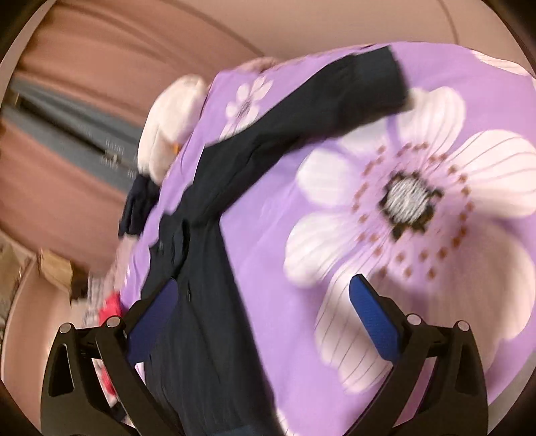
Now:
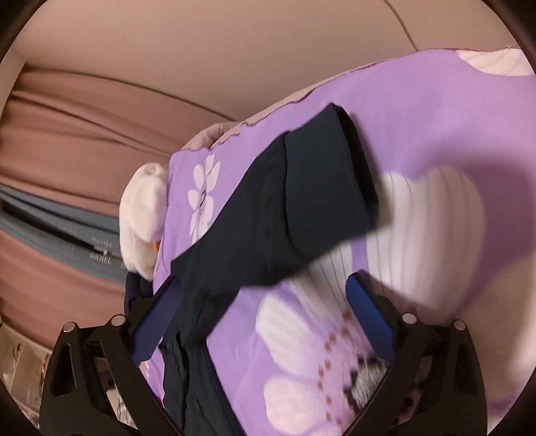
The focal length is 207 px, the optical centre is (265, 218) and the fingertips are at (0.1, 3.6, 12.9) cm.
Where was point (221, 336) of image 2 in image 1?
[244, 204]
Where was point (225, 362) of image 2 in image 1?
[242, 228]
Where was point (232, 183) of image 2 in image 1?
[290, 88]
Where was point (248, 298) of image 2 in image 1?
[289, 161]
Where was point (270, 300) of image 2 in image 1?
[316, 153]
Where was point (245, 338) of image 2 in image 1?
[278, 191]
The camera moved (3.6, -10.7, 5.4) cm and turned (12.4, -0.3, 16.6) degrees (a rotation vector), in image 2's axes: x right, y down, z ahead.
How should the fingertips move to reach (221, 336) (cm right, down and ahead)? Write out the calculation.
Same point in image 1: (244, 204)
Lens distortion: too large to triangulate
Depth ≈ 24.4 cm
Right of the camera ≈ -6.0 cm
Down from the camera ≈ 16.0 cm
Offset = (right, down, depth) - fingertips = (-6.0, 16.0, 24.4) - (0.1, 3.6, 12.9) = (-6.1, 12.4, 11.5) cm
Between the fingers? no
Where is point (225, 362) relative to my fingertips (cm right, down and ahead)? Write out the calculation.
Same point in image 1: (242, 228)
Lens distortion: too large to triangulate
Depth ≈ 21.9 cm
Right of the camera ≈ -5.3 cm
Down from the camera ≈ 18.8 cm
Offset = (right, down, depth) - fingertips = (-5.3, 18.8, 21.9) - (0.1, 3.6, 12.9) = (-5.4, 15.2, 9.0) cm
Between the fingers? no
